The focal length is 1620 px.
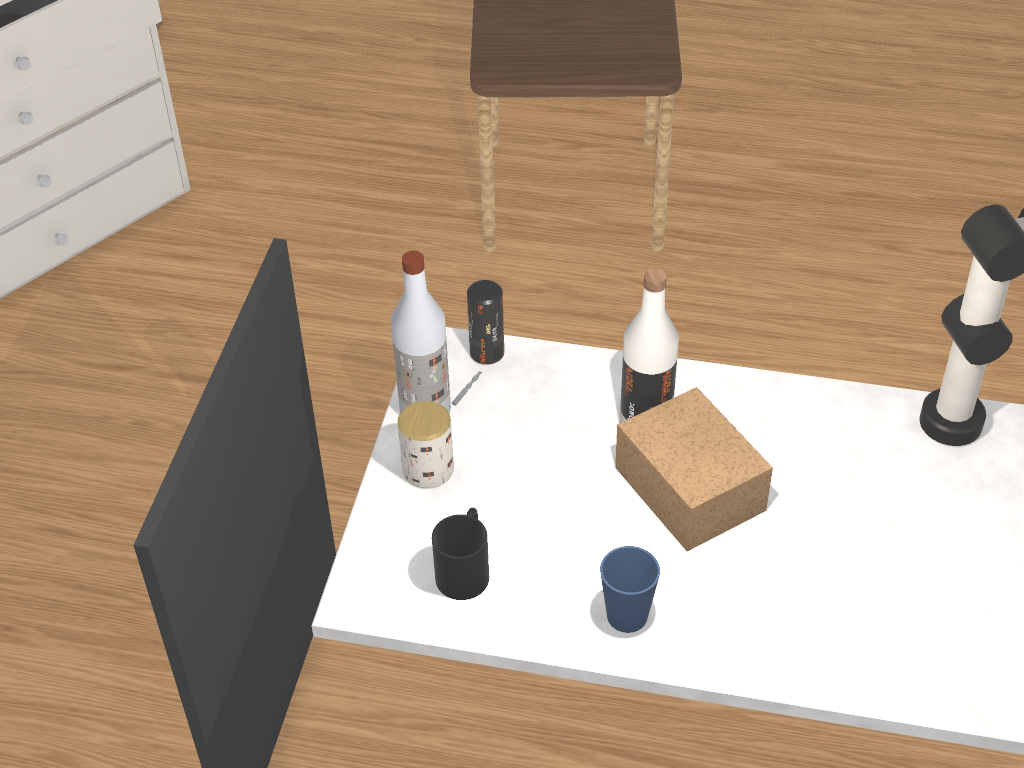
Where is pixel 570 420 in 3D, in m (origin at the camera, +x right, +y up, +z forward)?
(0.086, -0.054, 2.383)

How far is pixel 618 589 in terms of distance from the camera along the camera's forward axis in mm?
2141

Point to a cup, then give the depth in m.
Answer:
(630, 579), 2.132 m

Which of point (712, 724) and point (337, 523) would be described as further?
point (337, 523)

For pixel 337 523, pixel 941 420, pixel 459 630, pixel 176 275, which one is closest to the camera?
pixel 459 630

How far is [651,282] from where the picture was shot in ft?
7.035

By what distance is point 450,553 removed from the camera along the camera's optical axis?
219.9 centimetres

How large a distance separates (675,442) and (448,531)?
0.336 m

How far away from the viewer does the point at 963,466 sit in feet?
7.579

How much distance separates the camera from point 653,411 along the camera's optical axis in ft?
7.430

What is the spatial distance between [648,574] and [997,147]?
7.207 feet

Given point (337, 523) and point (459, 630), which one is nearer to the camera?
point (459, 630)

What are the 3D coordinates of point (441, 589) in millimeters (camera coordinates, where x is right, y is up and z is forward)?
(-94, -275, 2169)

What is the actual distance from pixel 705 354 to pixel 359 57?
1.349 meters

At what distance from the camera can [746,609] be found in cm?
214.8

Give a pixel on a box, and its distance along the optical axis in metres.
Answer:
[692, 468], 2.192 metres

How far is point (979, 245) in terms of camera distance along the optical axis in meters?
2.088

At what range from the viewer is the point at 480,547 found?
2.177 metres

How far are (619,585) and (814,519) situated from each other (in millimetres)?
310
